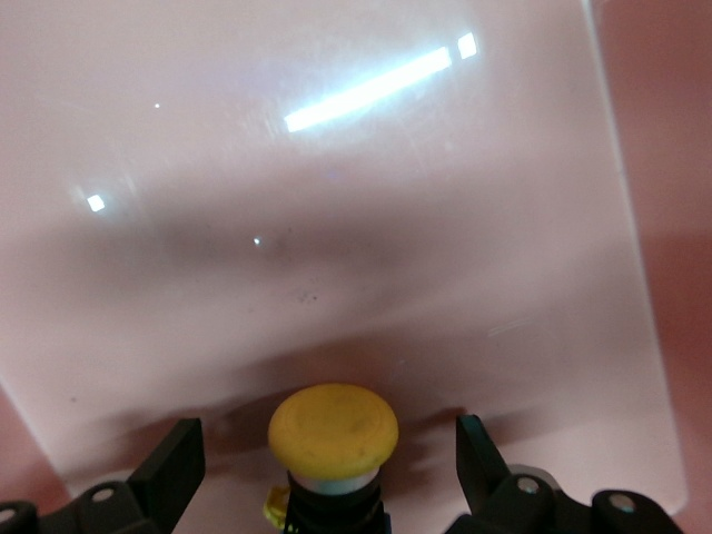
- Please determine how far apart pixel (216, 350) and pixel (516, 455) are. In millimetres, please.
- Around 115 mm
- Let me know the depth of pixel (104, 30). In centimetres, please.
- Around 12.0 cm
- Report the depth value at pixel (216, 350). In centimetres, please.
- Around 14.6 cm
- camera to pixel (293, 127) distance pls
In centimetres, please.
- Around 12.8 cm
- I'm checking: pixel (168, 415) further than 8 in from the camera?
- No
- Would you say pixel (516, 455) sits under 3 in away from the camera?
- No
